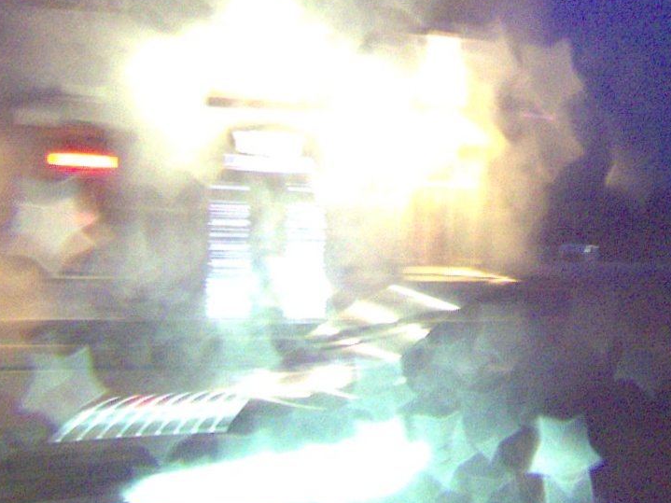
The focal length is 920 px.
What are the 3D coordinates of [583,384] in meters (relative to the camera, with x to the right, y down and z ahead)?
(0.97, 0.49, 3.50)

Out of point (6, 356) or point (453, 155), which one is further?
point (453, 155)

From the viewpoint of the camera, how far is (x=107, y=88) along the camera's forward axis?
51.3 ft

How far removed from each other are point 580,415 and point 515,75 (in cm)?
1355

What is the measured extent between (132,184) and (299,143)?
2874mm

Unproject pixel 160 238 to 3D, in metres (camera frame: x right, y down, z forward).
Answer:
(-2.91, -0.22, 15.89)

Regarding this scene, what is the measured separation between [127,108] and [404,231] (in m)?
5.10

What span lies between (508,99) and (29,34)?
8.18 meters

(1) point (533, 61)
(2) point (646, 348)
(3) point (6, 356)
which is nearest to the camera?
(2) point (646, 348)

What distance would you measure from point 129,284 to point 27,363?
2.53 metres

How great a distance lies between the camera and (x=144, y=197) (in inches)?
621

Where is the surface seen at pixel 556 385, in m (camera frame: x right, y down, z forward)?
(0.87, 0.51, 3.55)

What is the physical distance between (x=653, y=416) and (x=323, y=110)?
41.7 ft

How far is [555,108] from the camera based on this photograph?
53.5 feet

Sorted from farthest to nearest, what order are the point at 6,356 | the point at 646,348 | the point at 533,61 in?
the point at 533,61 → the point at 6,356 → the point at 646,348

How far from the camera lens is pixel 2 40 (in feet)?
50.3

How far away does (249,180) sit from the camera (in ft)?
52.9

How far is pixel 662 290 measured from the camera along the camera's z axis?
161 inches

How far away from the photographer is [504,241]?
16645 millimetres

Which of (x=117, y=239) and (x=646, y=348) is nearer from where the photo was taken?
(x=646, y=348)

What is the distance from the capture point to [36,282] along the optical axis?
15654 mm

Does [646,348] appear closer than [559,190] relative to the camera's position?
Yes

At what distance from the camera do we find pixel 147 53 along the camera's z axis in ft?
51.3
